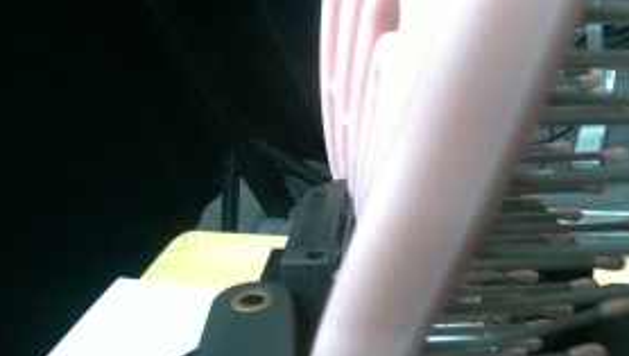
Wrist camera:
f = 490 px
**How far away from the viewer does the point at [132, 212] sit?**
1338 mm

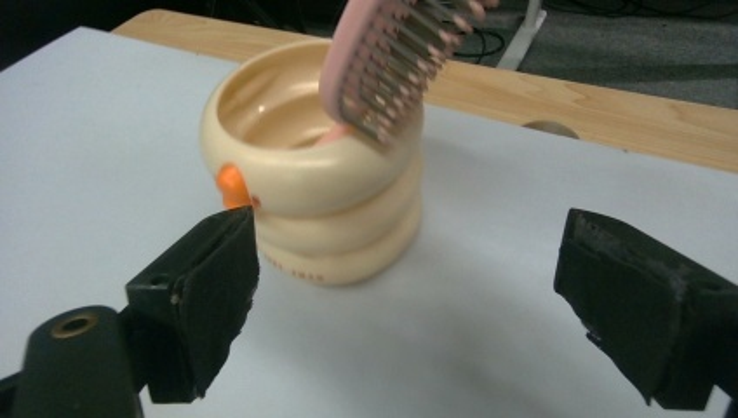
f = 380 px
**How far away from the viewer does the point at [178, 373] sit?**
65 mm

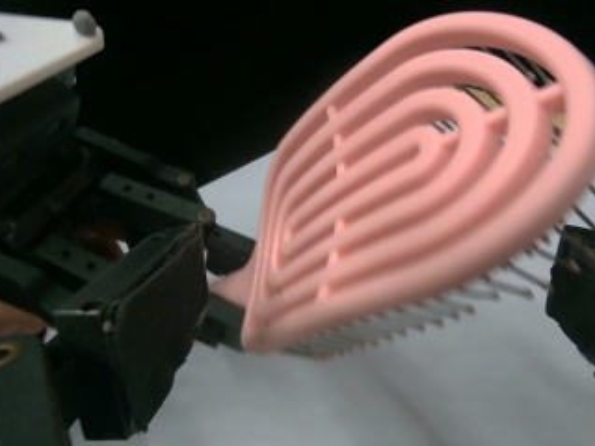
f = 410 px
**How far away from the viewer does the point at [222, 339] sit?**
157 mm

